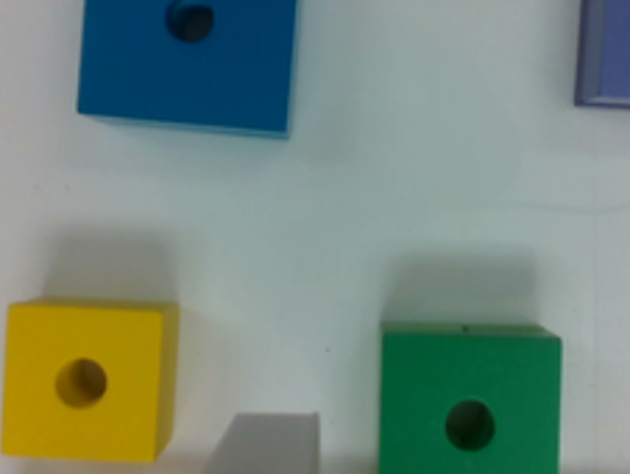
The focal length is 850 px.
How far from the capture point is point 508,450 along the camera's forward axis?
27.6cm

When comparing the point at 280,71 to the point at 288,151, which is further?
the point at 288,151

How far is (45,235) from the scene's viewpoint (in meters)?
0.308

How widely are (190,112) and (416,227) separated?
0.290ft

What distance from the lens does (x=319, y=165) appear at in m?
0.304

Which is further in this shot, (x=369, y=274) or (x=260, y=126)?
(x=369, y=274)

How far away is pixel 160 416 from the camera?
0.937 ft

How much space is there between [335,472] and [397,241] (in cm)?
8.5

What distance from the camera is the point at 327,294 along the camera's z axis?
0.305 meters

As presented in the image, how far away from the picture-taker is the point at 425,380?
0.906 ft

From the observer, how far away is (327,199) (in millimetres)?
304

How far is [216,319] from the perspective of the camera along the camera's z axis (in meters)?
0.307

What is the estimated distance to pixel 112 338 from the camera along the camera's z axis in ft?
0.918

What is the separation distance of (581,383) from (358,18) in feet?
0.500

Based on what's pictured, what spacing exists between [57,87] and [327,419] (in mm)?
151

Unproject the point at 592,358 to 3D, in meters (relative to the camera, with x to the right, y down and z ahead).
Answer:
(0.099, 0.043, 0.302)

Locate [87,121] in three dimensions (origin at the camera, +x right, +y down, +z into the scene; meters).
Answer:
(-0.080, -0.041, 0.307)

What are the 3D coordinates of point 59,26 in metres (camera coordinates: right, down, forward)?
(-0.089, -0.074, 0.306)

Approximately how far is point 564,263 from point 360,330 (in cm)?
7.7

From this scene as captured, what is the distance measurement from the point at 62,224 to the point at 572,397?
0.191 metres
